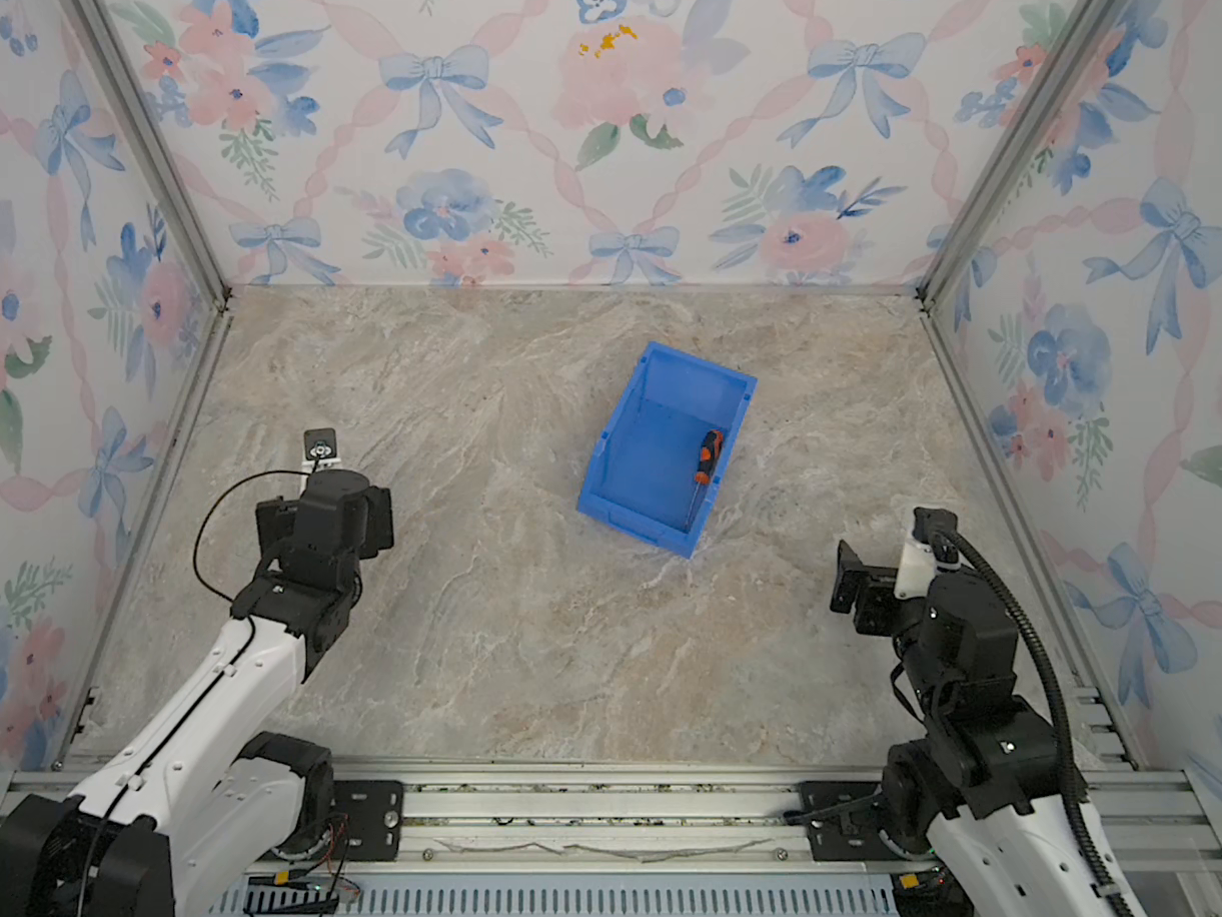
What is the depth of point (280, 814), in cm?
62.1
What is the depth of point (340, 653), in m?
0.868
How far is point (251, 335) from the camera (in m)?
1.171
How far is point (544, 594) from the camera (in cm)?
91.3
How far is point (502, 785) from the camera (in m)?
0.788
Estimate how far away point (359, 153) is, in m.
1.063
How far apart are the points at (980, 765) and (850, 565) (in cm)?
20.4
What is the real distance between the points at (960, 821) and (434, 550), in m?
0.598
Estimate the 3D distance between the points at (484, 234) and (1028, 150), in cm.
76.9
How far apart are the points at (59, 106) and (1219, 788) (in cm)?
142.6
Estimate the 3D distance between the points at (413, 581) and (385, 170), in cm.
57.7
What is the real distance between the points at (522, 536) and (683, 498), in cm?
21.5
